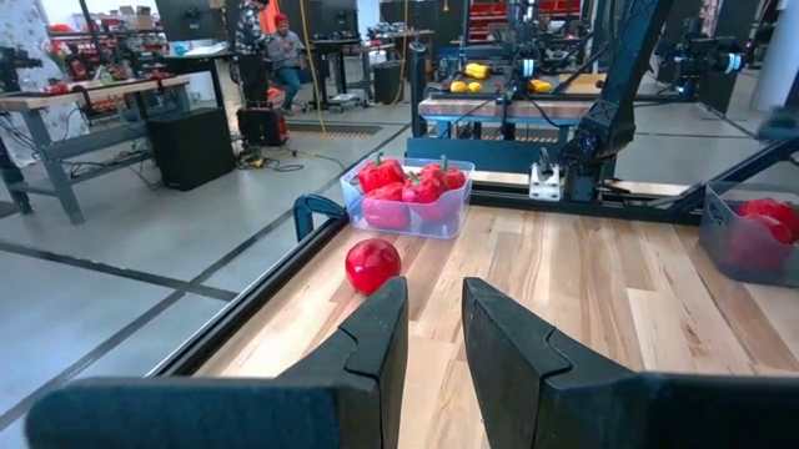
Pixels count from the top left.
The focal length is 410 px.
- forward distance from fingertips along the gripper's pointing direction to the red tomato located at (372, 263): 33 cm
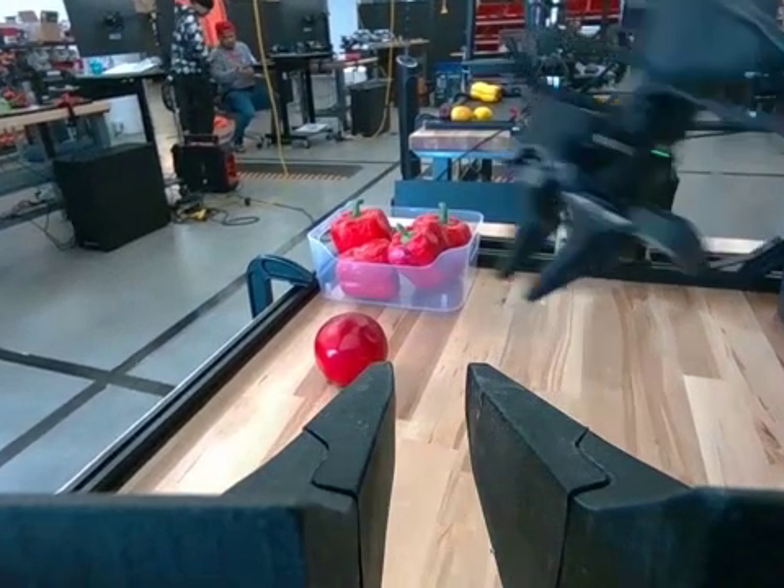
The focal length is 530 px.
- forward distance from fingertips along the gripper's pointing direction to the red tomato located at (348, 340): 33 cm
